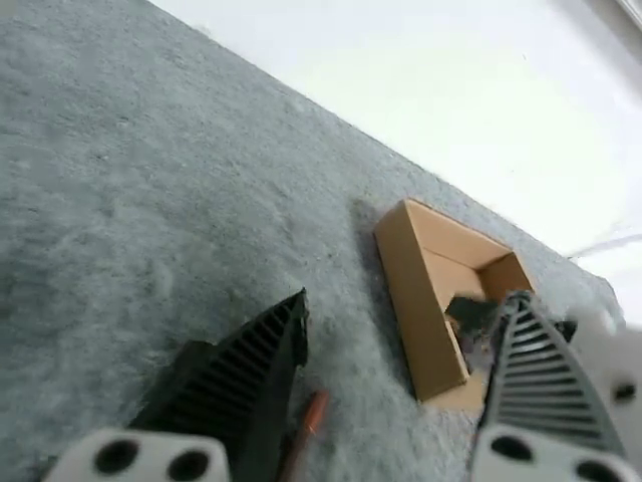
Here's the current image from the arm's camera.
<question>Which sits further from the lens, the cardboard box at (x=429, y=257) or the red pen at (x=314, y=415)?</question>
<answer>Farther: the cardboard box</answer>
